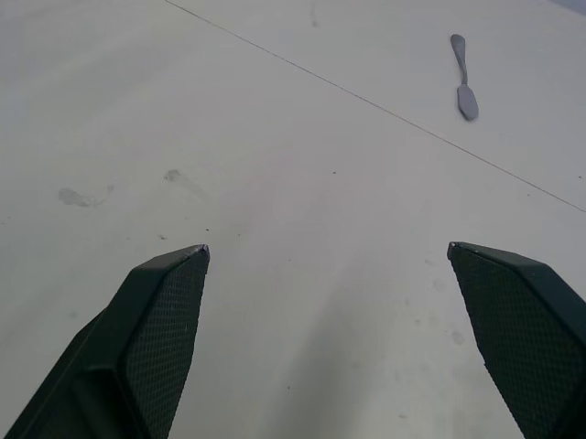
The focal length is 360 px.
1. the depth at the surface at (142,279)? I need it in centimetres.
7.3 cm
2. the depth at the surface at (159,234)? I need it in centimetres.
18.4 cm
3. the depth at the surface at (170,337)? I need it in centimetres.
7.3 cm
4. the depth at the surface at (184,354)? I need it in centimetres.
8.0 cm
